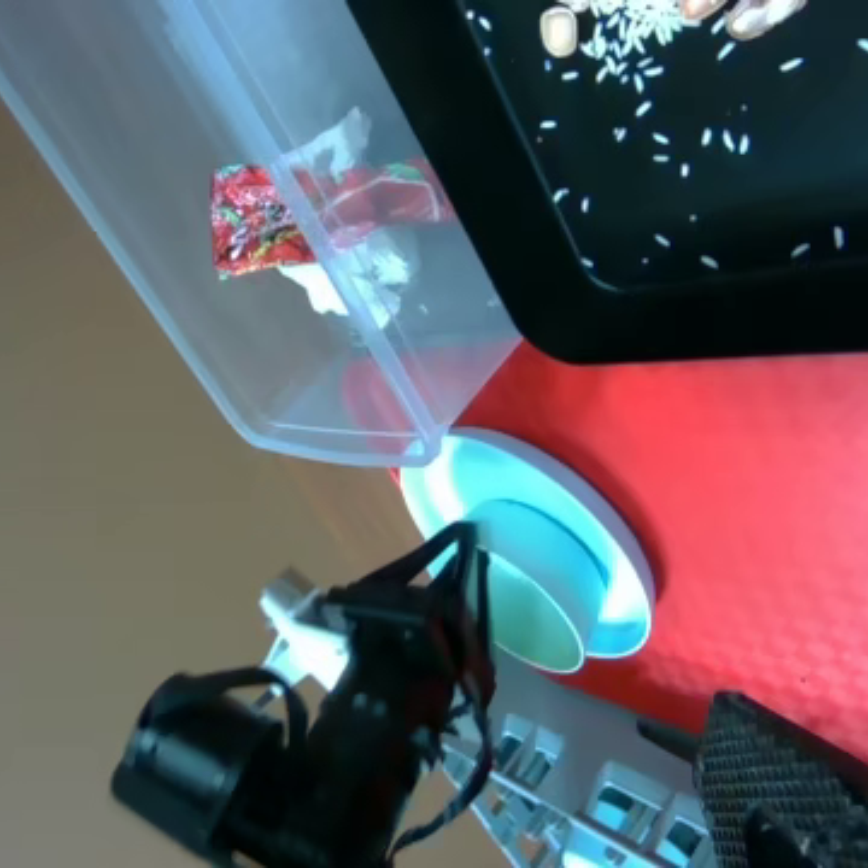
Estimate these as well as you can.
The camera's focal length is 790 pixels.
Question: How far off is the light blue plate located at (485, 468) from the hand's fingertips? In centimeters, please.
Answer: 37.8

